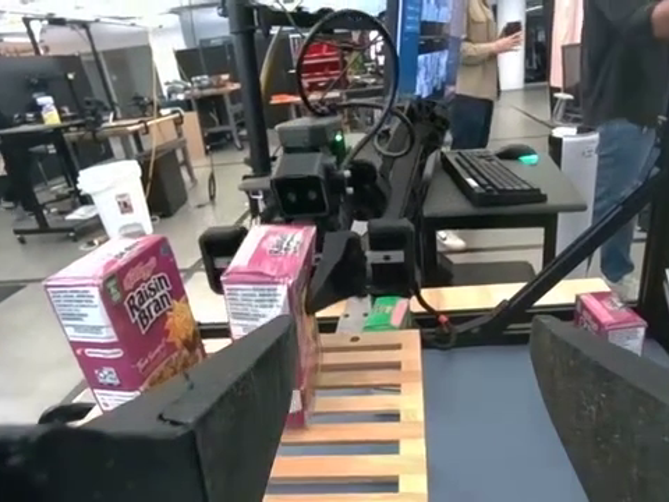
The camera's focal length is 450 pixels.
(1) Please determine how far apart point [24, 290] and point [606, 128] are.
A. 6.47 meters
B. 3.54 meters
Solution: B
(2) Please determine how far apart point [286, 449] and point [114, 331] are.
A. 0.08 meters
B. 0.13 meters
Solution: B
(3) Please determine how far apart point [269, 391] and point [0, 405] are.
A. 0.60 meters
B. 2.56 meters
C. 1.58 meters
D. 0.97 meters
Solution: B
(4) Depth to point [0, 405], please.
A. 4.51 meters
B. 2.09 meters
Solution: B
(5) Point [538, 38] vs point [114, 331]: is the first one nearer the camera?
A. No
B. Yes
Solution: A
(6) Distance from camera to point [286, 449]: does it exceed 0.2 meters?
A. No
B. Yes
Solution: B
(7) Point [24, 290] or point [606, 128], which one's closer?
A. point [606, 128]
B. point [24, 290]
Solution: A
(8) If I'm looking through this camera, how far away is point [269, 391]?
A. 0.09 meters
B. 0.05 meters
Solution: A
